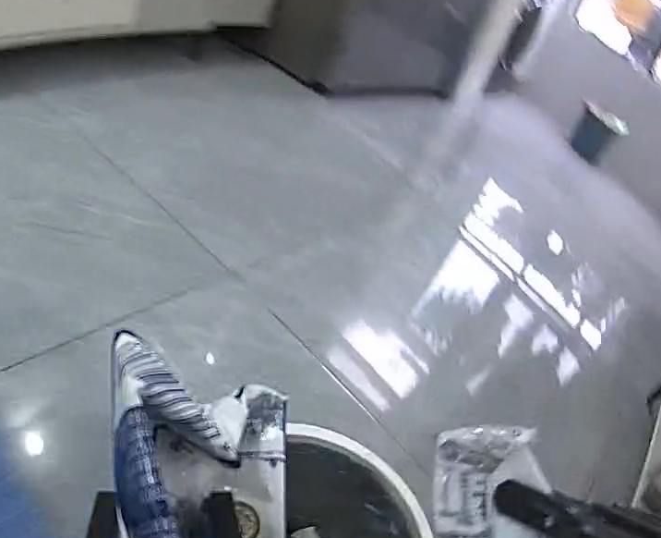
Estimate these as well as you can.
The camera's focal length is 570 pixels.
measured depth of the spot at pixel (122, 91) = 1.4 m.
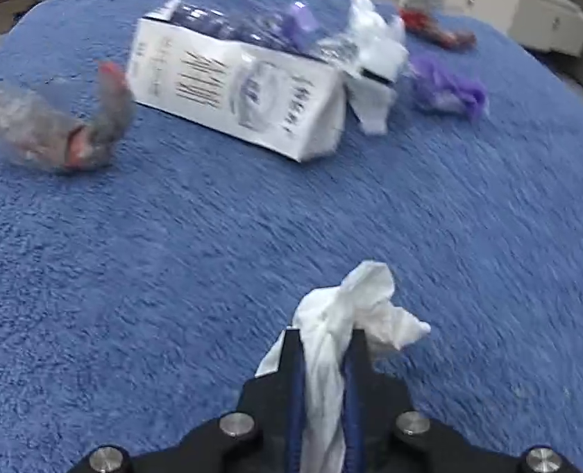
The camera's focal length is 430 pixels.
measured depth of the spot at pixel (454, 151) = 0.3 m.
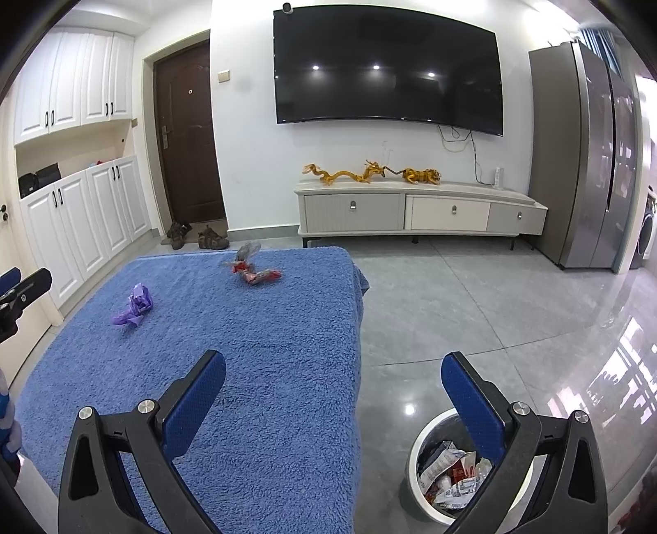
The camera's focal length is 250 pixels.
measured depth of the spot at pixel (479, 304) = 1.1 m.
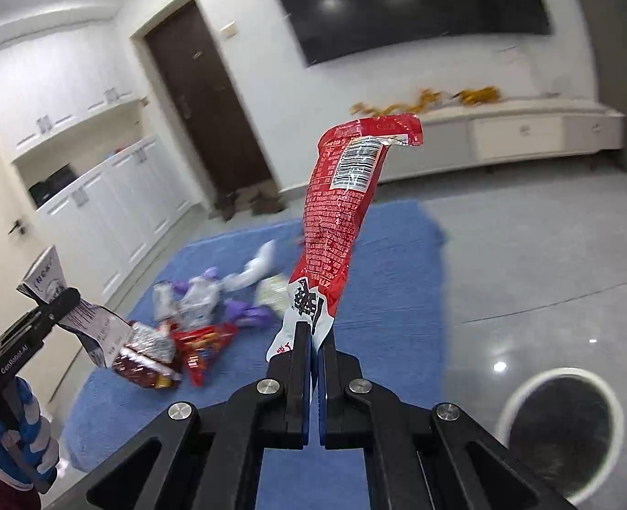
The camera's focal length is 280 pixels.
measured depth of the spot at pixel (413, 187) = 1.5 m.
